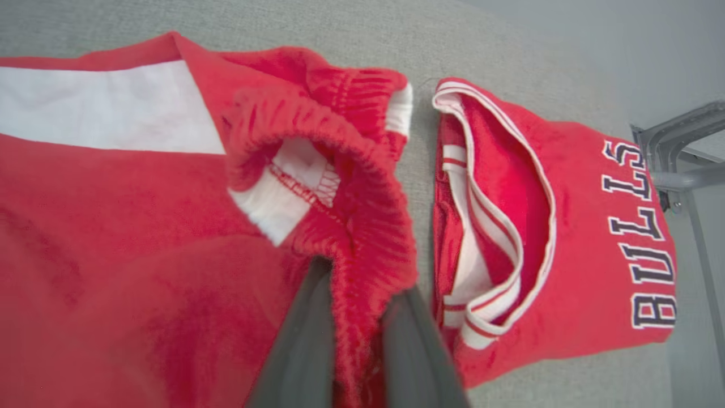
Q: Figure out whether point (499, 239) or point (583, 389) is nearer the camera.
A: point (499, 239)
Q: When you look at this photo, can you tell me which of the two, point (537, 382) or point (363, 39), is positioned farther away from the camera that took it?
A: point (363, 39)
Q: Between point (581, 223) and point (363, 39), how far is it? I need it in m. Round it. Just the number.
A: 0.20
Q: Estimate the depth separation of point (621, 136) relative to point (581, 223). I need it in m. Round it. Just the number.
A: 0.07
